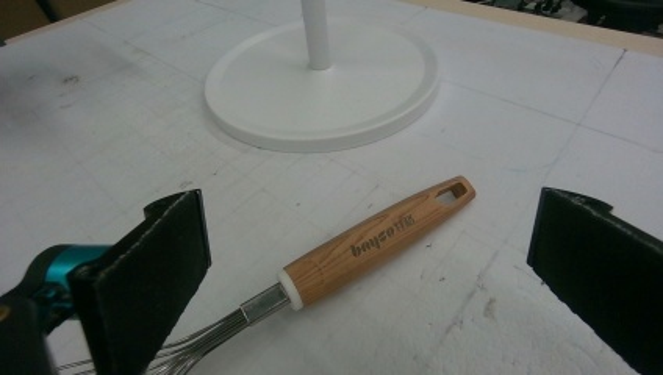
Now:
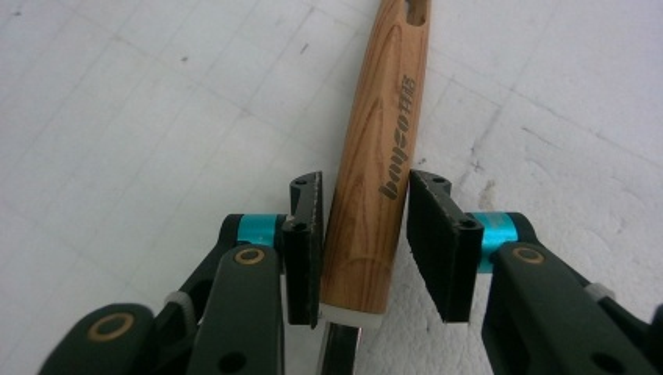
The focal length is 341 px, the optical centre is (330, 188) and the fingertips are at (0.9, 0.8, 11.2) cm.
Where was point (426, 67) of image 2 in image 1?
[445, 221]
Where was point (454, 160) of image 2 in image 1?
[465, 281]
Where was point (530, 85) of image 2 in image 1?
[519, 240]
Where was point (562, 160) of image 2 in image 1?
[546, 292]
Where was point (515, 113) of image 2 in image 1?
[508, 256]
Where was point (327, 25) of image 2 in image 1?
[385, 195]
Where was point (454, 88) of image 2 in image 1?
[464, 237]
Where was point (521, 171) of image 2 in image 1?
[515, 294]
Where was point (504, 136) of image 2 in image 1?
[501, 270]
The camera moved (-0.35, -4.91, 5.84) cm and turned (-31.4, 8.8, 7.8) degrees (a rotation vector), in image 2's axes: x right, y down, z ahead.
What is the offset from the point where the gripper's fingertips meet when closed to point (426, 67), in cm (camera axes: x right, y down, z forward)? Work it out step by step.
Match in image 1: (445, 221)
Lens distortion: small
Corrected for the turn = (445, 221) rotated by (31.4, -8.8, -7.8) degrees = (388, 11)
Shift in y = 11 − 67 = -56 px
Pixels from centre = 11 − 188 = -177 px
Depth = (focal length × move down − pixels from centre × move ahead) ÷ shift = (341 × (-4.91) − (-177) × 5.84) ÷ (-56) = (-1674.31 − (-1033.68)) ÷ (-56) = -640.63 ÷ (-56) = 11.4 cm
Right of the camera = (x − centre x) × depth ÷ focal length = (426 − 330) × 11.4 ÷ 341 = 3.2 cm
Down from the camera = (y − centre y) × depth ÷ focal length = (67 − 188) × 11.4 ÷ 341 = -4.0 cm
From the fingertips = (right, down, depth) − fingertips = (3.2, -4.0, 11.4) − (0.9, 0.8, 11.2) = (2.3, -4.8, 0.2) cm
Between the fingers? no
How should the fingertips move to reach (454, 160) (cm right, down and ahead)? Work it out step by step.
Match in image 1: (465, 281)
Lens distortion: small
Corrected for the turn = (465, 281) rotated by (31.4, -8.8, -7.8) degrees = (406, 74)
Shift in y = 74 − 160 = -86 px
Pixels from centre = 74 − 188 = -114 px
Depth = (focal length × move down − pixels from centre × move ahead) ÷ shift = (341 × (-4.91) − (-114) × 5.84) ÷ (-86) = (-1674.31 − (-665.76)) ÷ (-86) = -1008.55 ÷ (-86) = 11.7 cm
Right of the camera = (x − centre x) × depth ÷ focal length = (454 − 330) × 11.7 ÷ 341 = 4.3 cm
Down from the camera = (y − centre y) × depth ÷ focal length = (160 − 188) × 11.7 ÷ 341 = -1.0 cm
From the fingertips = (right, down, depth) − fingertips = (4.3, -1.0, 11.7) − (0.9, 0.8, 11.2) = (3.4, -1.8, 0.5) cm
Between the fingers? maybe
